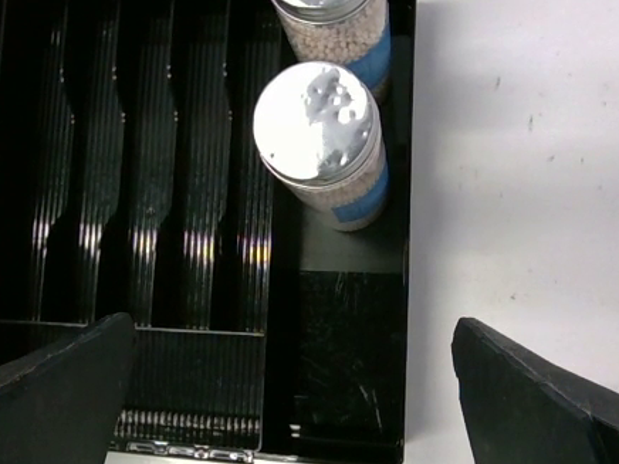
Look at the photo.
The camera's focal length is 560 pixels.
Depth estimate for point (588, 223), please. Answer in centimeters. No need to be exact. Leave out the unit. 38
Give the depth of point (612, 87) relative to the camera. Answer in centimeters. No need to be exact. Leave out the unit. 39
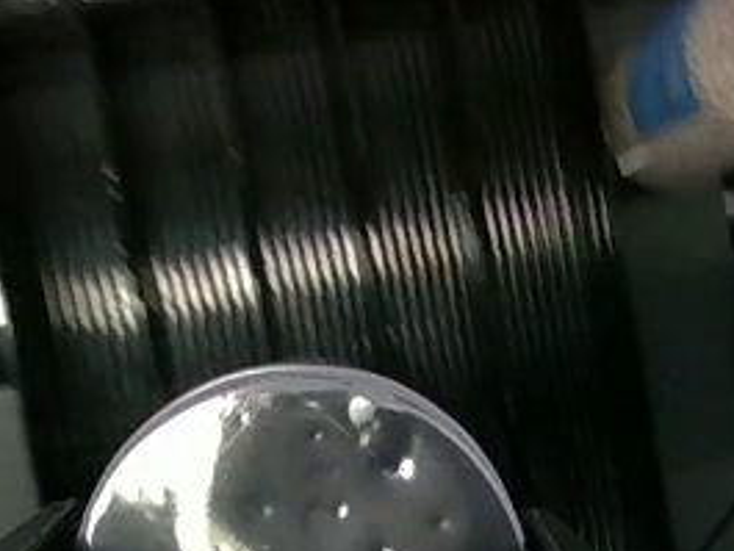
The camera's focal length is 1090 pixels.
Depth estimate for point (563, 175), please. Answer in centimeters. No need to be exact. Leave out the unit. 41
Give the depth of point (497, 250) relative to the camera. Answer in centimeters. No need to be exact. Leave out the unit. 41
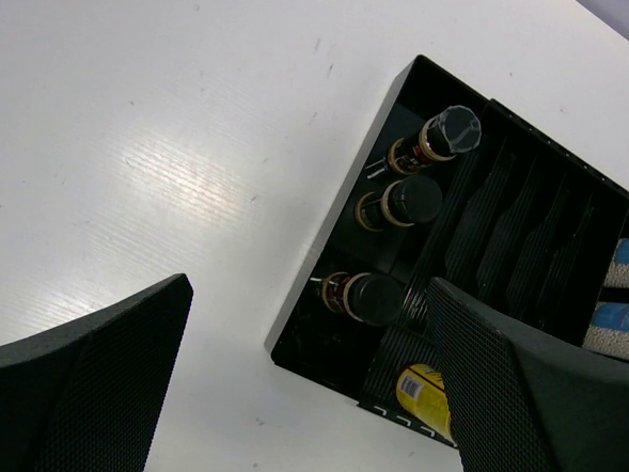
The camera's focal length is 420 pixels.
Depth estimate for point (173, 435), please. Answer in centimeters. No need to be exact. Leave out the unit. 38
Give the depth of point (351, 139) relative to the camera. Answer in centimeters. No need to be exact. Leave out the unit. 43
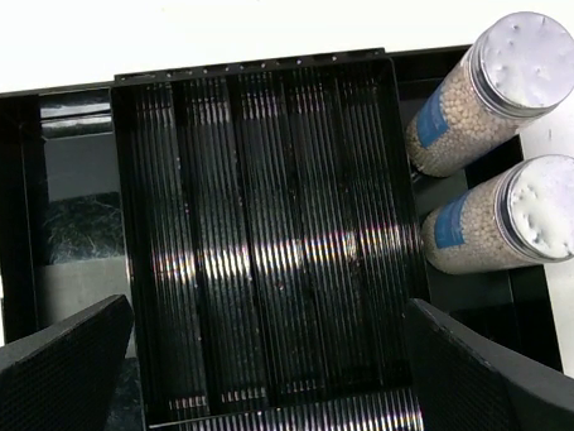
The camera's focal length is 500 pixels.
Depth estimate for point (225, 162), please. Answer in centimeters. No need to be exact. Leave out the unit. 40
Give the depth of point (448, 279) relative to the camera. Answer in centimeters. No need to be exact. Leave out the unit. 40
